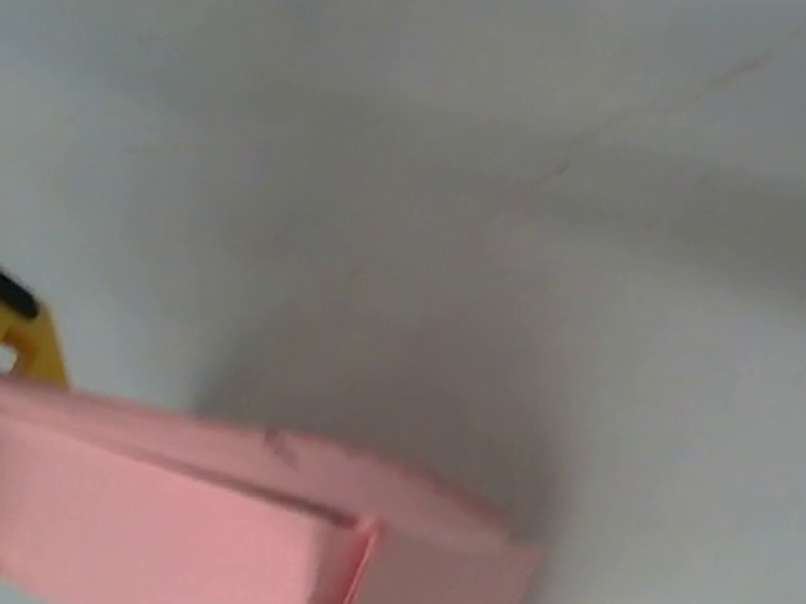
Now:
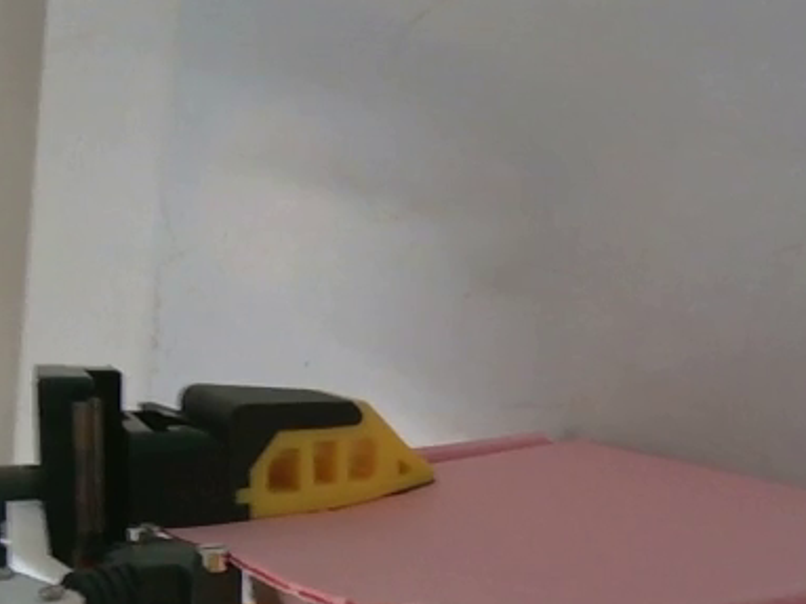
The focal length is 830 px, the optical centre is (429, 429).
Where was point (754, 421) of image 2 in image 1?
[438, 351]
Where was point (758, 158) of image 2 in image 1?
[471, 149]
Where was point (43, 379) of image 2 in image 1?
moved
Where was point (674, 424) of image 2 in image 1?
[375, 349]
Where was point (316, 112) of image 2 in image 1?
[90, 41]
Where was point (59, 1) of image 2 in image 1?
out of view
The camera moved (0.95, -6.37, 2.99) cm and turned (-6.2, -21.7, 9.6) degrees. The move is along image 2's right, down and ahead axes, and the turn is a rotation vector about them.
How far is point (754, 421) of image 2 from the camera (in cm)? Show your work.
Match in image 1: (438, 351)
Lens distortion: small
With the camera's turn undone = (438, 351) rotated by (6.2, 21.7, -9.6) degrees = (748, 220)
Shift in y = 220 - 421 = -201 px
Pixels from centre = 220 - 429 = -209 px
Depth = (focal length × move down - pixels from centre × move ahead) / shift = (830 × (-6.37) - (-209) × 2.99) / (-201) = (-5287.1 - (-624.91)) / (-201) = -4662.19 / (-201) = 23.2 cm
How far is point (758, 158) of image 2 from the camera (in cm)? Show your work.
Match in image 1: (471, 149)
Lens distortion: small
With the camera's turn undone = (471, 149) rotated by (6.2, 21.7, -9.6) degrees = (753, -18)
Shift in y = -18 - 158 = -176 px
Pixels from centre = -18 - 429 = -447 px
Depth = (focal length × move down - pixels from centre × move ahead) / shift = (830 × (-6.37) - (-447) × 2.99) / (-176) = (-5287.1 - (-1336.53)) / (-176) = -3950.57 / (-176) = 22.4 cm
